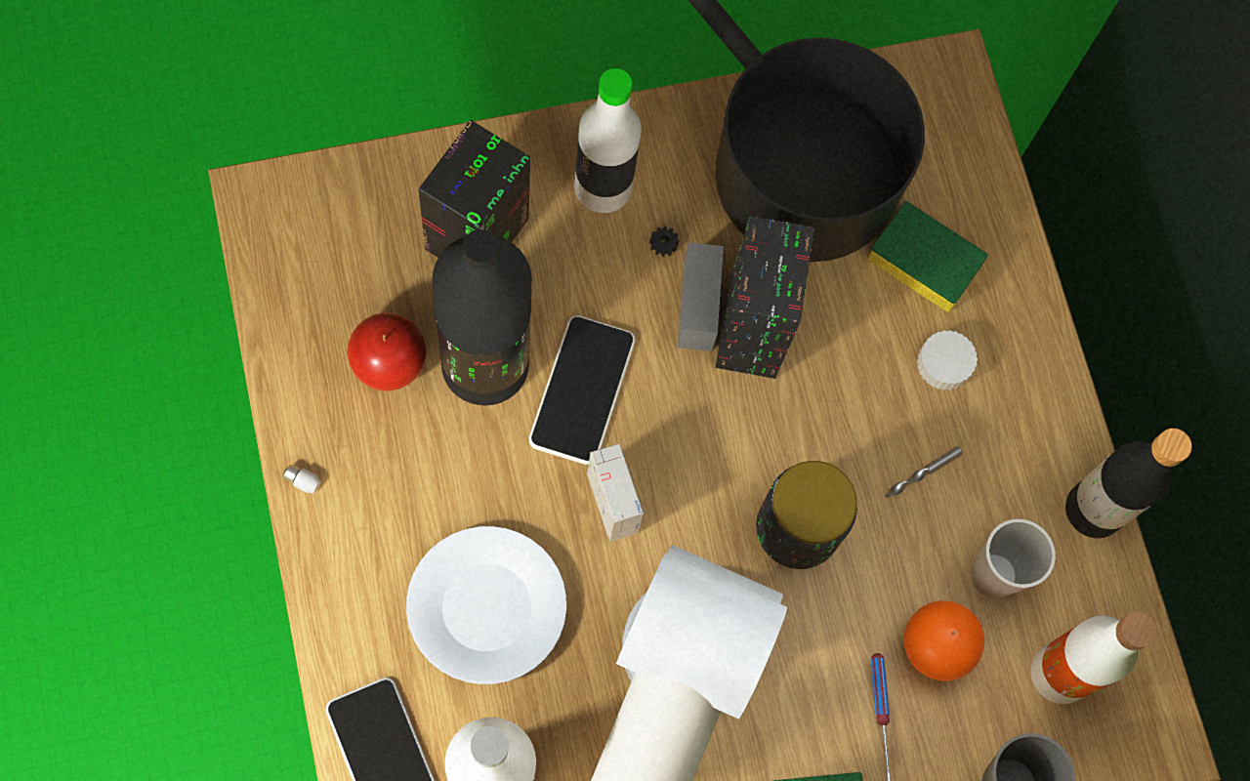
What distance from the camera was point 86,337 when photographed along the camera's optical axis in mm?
2474

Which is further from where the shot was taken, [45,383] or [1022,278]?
[45,383]

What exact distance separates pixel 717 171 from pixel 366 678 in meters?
0.62

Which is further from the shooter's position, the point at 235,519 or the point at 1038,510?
the point at 235,519

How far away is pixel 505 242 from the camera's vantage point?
1615mm

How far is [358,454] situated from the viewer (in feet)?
5.92

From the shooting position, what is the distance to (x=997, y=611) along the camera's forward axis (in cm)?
179.6

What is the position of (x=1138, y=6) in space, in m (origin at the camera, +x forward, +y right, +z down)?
(1.988, 0.555, -0.416)

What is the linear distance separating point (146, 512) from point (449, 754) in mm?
1007

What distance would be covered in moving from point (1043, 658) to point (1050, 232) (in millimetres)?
794

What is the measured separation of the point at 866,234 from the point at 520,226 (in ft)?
1.16

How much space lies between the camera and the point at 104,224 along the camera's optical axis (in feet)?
8.29

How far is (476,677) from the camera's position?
1728mm

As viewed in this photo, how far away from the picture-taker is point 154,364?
97.16 inches

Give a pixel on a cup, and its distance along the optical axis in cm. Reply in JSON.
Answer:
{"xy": [1013, 559], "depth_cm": 179.8}

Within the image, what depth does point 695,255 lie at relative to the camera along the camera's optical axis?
1.83 meters

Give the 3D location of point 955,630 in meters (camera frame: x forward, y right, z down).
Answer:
(1.716, 0.309, 0.224)
